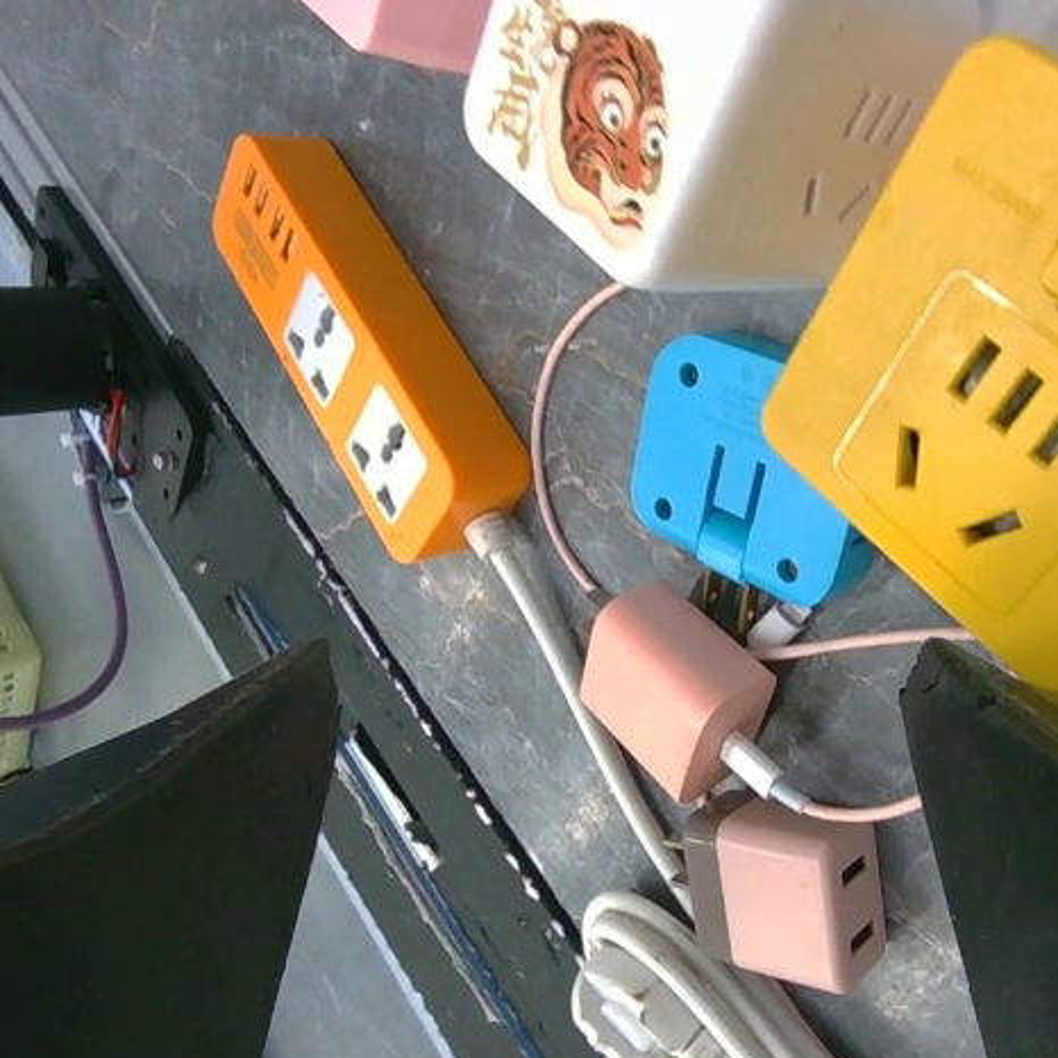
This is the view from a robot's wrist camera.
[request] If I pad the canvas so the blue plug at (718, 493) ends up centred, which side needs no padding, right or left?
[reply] Left.
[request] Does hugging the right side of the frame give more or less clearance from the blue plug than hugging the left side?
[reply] Less.
